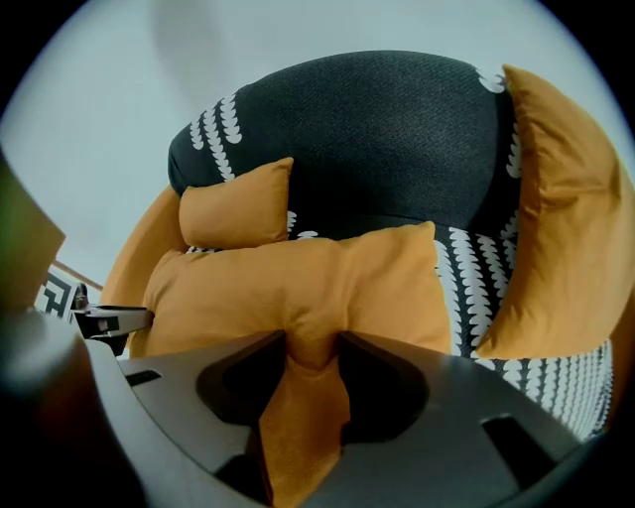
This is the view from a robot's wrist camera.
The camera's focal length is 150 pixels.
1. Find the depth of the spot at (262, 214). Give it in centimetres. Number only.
24.3
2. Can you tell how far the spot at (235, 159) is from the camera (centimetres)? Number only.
25.0
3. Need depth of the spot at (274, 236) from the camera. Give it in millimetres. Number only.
258
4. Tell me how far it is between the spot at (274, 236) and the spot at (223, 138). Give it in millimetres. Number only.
229
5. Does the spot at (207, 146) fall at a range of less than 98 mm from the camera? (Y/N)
N.
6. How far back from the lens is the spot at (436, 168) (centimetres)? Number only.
16.4
